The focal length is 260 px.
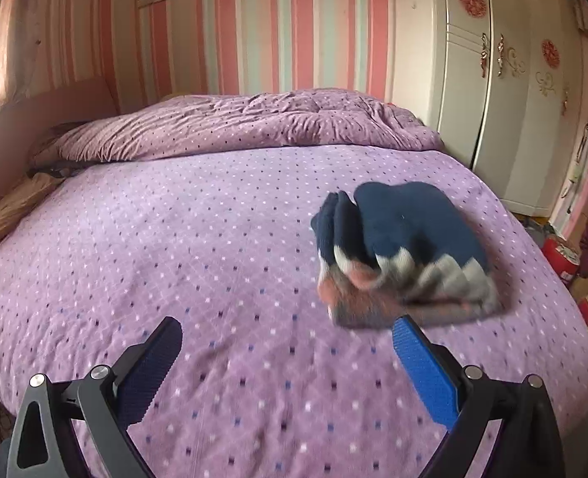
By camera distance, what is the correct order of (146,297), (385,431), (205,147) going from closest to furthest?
1. (385,431)
2. (146,297)
3. (205,147)

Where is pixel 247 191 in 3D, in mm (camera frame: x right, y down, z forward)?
(-118, -122, 651)

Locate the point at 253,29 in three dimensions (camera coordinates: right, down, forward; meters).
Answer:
(-0.258, -1.441, 1.333)

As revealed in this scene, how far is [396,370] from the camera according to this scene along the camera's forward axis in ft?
0.878

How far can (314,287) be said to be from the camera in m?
0.388

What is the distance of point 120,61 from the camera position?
1346mm

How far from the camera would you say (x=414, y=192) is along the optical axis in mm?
467

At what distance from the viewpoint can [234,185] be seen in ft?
2.231

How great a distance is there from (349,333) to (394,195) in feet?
0.906

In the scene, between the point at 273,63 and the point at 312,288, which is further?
the point at 273,63

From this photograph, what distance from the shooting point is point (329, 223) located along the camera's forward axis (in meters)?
0.395

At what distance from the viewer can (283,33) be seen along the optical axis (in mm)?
1360

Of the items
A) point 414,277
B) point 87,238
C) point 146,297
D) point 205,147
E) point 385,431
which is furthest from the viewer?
point 205,147

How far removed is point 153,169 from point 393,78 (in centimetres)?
168.0

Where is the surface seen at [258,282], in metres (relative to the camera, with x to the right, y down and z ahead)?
(-0.055, 0.068, 0.399)

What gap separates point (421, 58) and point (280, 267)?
57.01 inches

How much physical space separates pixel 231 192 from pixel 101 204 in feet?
1.429

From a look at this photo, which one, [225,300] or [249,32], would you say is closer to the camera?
[225,300]

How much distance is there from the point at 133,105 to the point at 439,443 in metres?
2.429

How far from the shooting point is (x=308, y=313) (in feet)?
1.138

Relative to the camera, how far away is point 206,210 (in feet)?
1.909

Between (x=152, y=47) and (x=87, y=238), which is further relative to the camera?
(x=152, y=47)

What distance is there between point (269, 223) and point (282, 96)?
0.808 metres
